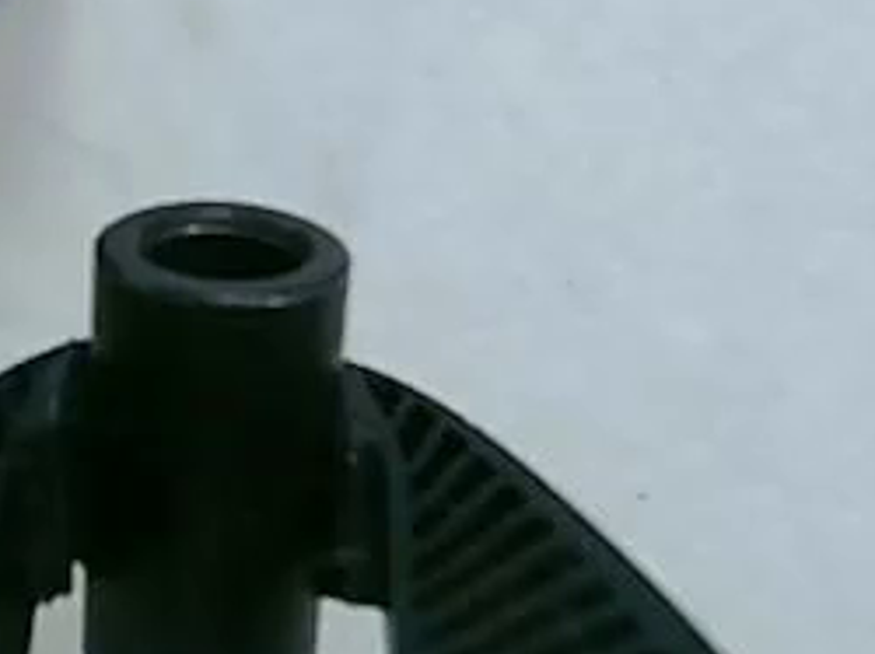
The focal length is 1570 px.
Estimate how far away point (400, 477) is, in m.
0.117
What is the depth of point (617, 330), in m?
0.197
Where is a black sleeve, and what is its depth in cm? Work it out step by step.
Location: (218, 435)
Opposite edges: (83, 459), (349, 470)
Apparent size = sqrt((349 - 83)^2 + (470 - 459)^2) = 266 px
Physical size: about 2.1 cm
Depth = focal length * physical size / apparent size = 1570 * 2.1 / 266 = 12.4 cm
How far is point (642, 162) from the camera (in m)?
0.207
